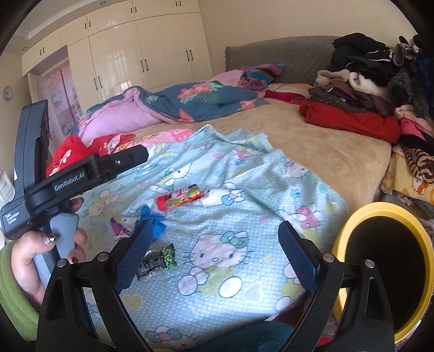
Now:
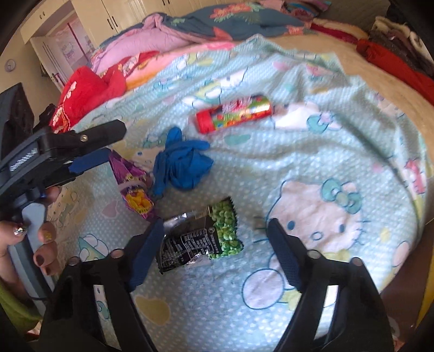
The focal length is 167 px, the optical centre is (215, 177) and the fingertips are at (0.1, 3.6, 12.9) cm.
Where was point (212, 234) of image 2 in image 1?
[162, 258]
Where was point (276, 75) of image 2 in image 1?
[212, 164]
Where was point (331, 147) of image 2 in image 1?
[231, 213]
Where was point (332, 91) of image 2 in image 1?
[247, 171]
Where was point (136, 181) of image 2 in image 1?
[125, 234]
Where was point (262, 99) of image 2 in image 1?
[194, 188]
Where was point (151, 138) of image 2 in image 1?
[131, 211]
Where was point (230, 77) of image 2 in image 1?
[180, 170]
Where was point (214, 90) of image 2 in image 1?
[170, 180]
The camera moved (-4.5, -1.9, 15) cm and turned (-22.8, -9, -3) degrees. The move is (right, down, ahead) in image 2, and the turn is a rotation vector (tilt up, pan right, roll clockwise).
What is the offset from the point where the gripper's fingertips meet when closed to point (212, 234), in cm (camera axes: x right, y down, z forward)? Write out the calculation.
In image 1: (162, 258)
Lens distortion: too large to triangulate
Estimated depth ≈ 11.6 cm
Right of the camera = (x − centre x) × depth ÷ focal length = (212 − 215) × 11.6 ÷ 167 = -0.2 cm
Down from the camera = (y − centre y) × depth ÷ focal length = (234 − 177) × 11.6 ÷ 167 = 4.0 cm
From the fingertips = (right, down, depth) − fingertips = (-0.2, 4.0, 11.6) − (0.1, 3.6, 12.9) = (-0.3, 0.4, -1.3) cm
Would the fingertips close on that exact spot? yes
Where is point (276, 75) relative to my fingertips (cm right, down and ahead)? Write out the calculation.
In image 1: (212, 164)
Lens distortion: too large to triangulate
Estimated depth ≈ 24.1 cm
Right of the camera ≈ 10.7 cm
Down from the camera ≈ -18.2 cm
From the fingertips = (right, down, depth) − fingertips = (10.7, -18.2, 24.1) − (0.1, 3.6, 12.9) = (10.6, -21.8, 11.2) cm
Would the fingertips close on that exact spot? no
